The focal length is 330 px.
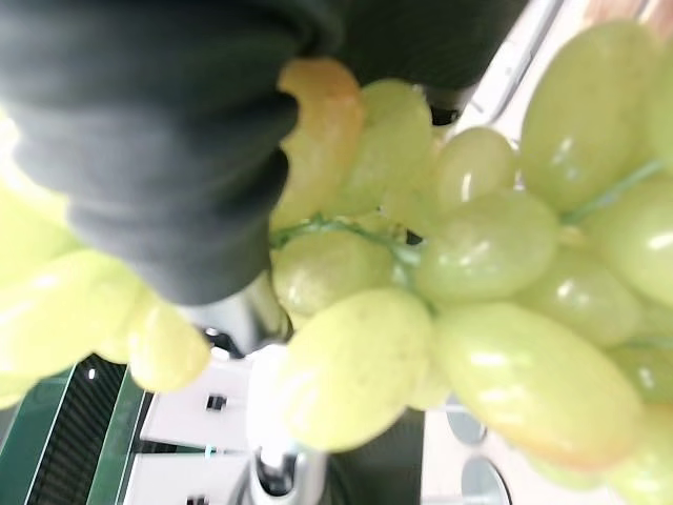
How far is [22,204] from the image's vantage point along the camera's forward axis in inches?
2.95

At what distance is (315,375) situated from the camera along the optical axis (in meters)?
0.063

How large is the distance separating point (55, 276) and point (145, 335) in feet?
0.079

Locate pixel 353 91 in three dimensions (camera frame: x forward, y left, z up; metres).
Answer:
(0.069, -0.007, 0.037)

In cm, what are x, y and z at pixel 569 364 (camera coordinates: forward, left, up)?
(6.1, -4.5, -1.7)

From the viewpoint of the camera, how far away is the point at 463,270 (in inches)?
2.68

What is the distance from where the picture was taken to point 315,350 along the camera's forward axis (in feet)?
0.212

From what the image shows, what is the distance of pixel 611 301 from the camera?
0.068m

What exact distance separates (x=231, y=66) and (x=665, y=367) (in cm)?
10.4

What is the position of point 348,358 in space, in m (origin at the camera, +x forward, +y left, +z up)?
(0.063, -0.005, -0.017)

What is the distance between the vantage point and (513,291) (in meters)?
0.069

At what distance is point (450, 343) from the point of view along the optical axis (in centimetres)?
6.9

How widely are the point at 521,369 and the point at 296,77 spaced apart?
0.222 feet

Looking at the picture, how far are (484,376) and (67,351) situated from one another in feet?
0.301

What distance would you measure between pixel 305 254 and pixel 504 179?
4.9 cm

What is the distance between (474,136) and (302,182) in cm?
4.4

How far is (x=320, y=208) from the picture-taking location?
0.079m

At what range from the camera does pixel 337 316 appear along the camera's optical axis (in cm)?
6.8
